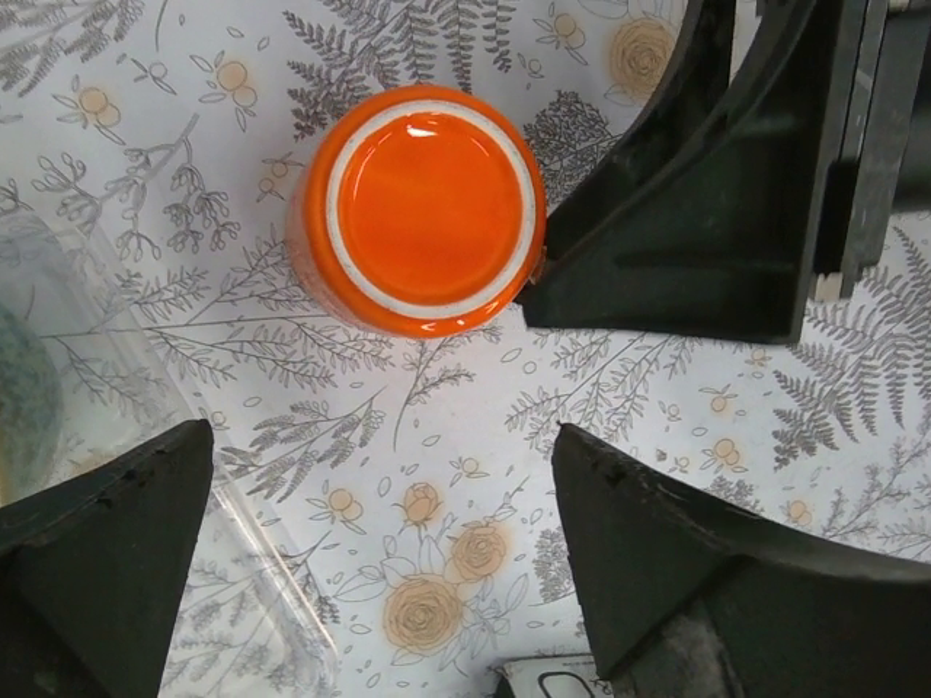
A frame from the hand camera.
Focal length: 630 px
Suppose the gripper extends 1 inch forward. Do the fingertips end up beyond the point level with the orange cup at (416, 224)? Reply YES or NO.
NO

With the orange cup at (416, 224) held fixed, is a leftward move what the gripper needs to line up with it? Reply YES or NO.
NO

